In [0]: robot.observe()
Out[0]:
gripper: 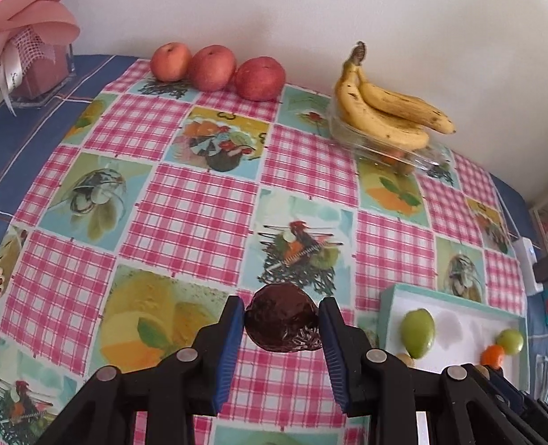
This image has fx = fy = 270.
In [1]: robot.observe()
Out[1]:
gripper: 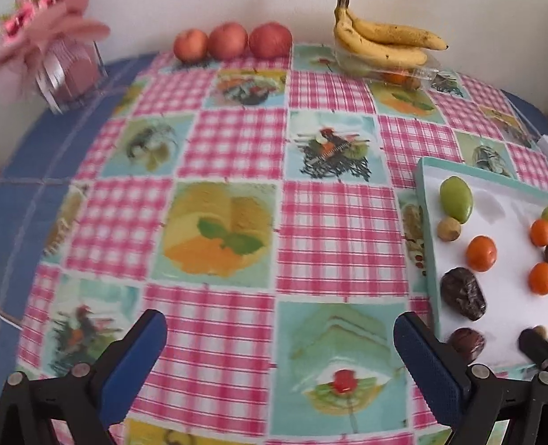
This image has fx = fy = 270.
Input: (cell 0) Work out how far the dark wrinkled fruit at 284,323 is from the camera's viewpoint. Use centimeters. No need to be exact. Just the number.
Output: 12
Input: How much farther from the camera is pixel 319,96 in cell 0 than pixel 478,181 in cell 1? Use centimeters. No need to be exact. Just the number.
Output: 18
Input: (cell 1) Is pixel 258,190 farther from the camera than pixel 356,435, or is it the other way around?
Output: pixel 258,190
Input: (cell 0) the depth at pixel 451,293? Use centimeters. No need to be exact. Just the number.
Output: 31
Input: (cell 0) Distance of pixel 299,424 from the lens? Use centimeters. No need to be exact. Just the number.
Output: 20
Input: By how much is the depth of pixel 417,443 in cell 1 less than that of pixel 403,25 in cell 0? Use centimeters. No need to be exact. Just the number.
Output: 18
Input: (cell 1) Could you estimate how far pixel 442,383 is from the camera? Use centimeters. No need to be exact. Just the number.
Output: 6
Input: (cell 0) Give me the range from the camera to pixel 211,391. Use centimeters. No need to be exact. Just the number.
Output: 6
